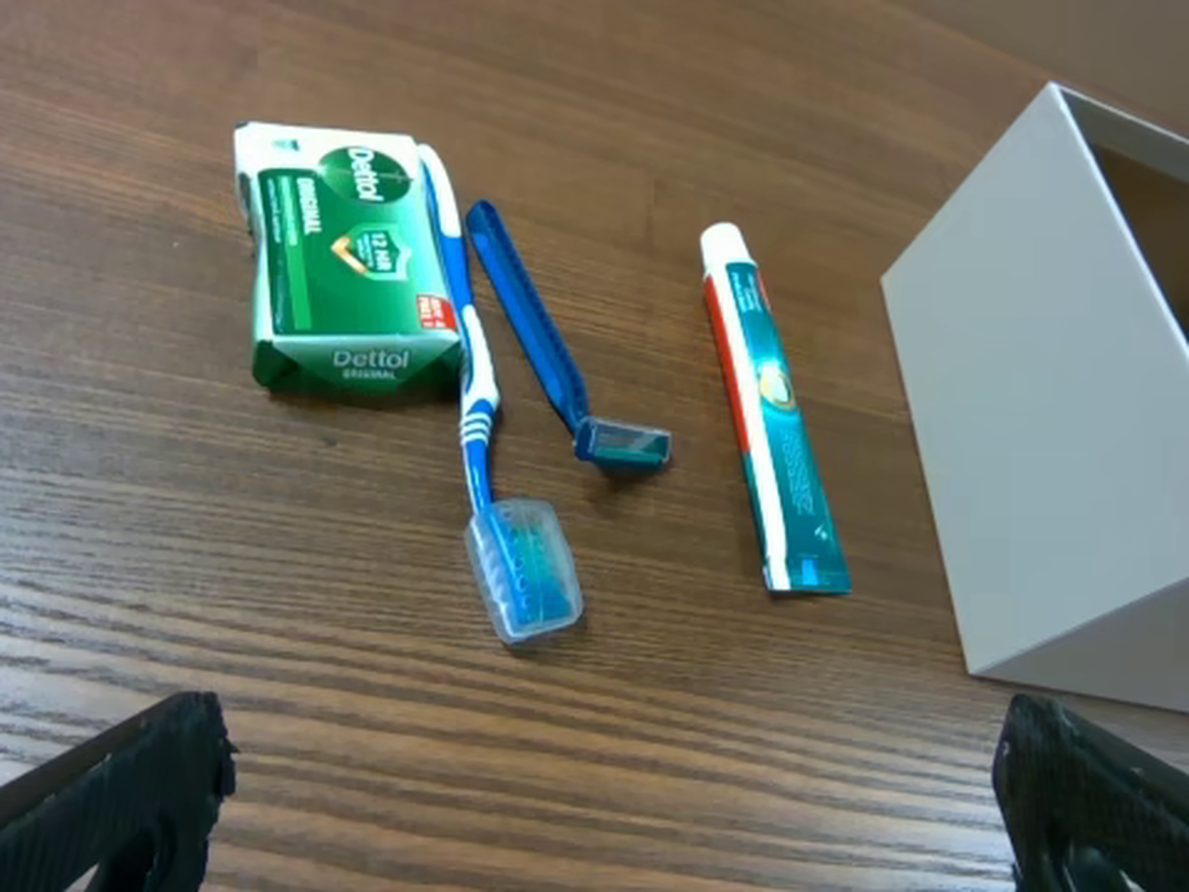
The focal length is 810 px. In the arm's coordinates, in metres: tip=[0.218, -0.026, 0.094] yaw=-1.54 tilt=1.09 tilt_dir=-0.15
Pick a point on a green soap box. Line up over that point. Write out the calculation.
Green soap box: pixel (352, 330)
Where the gripper would land: (447, 856)
Offset right in the image ~ -0.045 m
Offset up in the image ~ 0.120 m
Image right, in the arm's axes = (cos(yaw), sin(yaw)) = (cos(-1.54), sin(-1.54)) = (0.031, -1.000)
Image up, in the arm's axes = (-sin(yaw), cos(yaw)) = (1.000, 0.031)
Move = offset right * image right + offset up * image up = -0.045 * (0.031, -1.000) + 0.120 * (1.000, 0.031) = (0.119, 0.049) m
New position = tip + move = (0.218, -0.026) + (0.119, 0.049) = (0.337, 0.023) m
Distance to move = sqrt(0.119**2 + 0.049**2) = 0.129 m
Lined up to begin with (within 0.02 m)? 0.129 >= 0.02, so no
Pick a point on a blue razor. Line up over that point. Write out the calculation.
Blue razor: pixel (622, 447)
Where the gripper would land: (447, 856)
Offset right in the image ~ 0.038 m
Offset up in the image ~ 0.114 m
Image right, in the arm's axes = (cos(yaw), sin(yaw)) = (cos(-1.54), sin(-1.54)) = (0.031, -1.000)
Image up, in the arm's axes = (-sin(yaw), cos(yaw)) = (1.000, 0.031)
Move = offset right * image right + offset up * image up = 0.038 * (0.031, -1.000) + 0.114 * (1.000, 0.031) = (0.115, -0.034) m
New position = tip + move = (0.218, -0.026) + (0.115, -0.034) = (0.333, -0.060) m
Distance to move = sqrt(0.115**2 + (-0.034)**2) = 0.120 m
Lined up to begin with (within 0.02 m)? 0.120 >= 0.02, so no
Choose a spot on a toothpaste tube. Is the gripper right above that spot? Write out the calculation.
Toothpaste tube: pixel (803, 561)
Where the gripper would land: (447, 856)
Offset right in the image ~ 0.097 m
Offset up in the image ~ 0.086 m
Image right, in the arm's axes = (cos(yaw), sin(yaw)) = (cos(-1.54), sin(-1.54)) = (0.031, -1.000)
Image up, in the arm's axes = (-sin(yaw), cos(yaw)) = (1.000, 0.031)
Move = offset right * image right + offset up * image up = 0.097 * (0.031, -1.000) + 0.086 * (1.000, 0.031) = (0.089, -0.094) m
New position = tip + move = (0.218, -0.026) + (0.089, -0.094) = (0.307, -0.120) m
Distance to move = sqrt(0.089**2 + (-0.094)**2) = 0.129 m
Lined up (within 0.02 m)? 0.129 >= 0.02, so no
